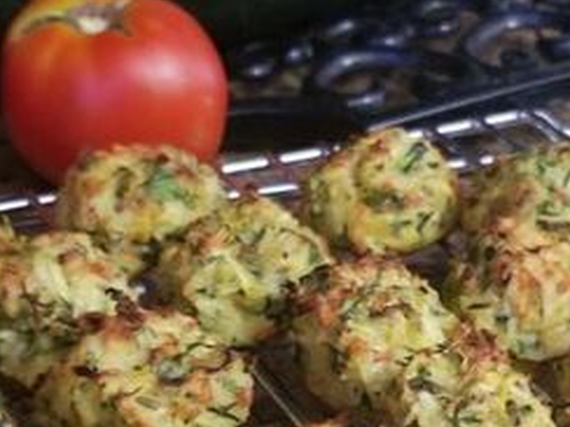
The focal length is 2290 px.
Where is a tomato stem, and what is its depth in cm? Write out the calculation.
Location: (87, 17)
Edge pixels: (24, 26), (127, 10)
Size in the image = sqrt((127 - 24)**2 + (26 - 10)**2) = 104 px
Physical size ~ 3.4 cm
Distance from the camera = focal length * physical size / size in the image = 2290 * 3.4 / 104 = 74.9 cm
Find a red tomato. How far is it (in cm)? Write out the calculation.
Location: (108, 78)
Edge pixels: (1, 75), (227, 82)
Size in the image = sqrt((227 - 1)**2 + (82 - 75)**2) = 226 px
Physical size ~ 7.3 cm
Distance from the camera = focal length * physical size / size in the image = 2290 * 7.3 / 226 = 74.0 cm
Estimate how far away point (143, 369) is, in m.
0.599
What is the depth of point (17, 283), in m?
0.620
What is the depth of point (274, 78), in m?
0.815
